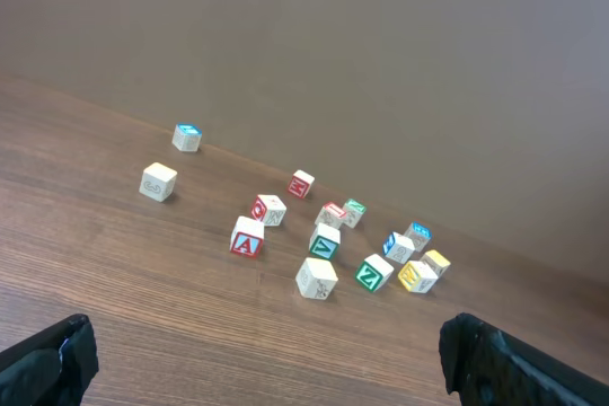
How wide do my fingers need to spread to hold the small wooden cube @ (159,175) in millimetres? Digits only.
36

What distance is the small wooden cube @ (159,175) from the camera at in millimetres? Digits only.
408

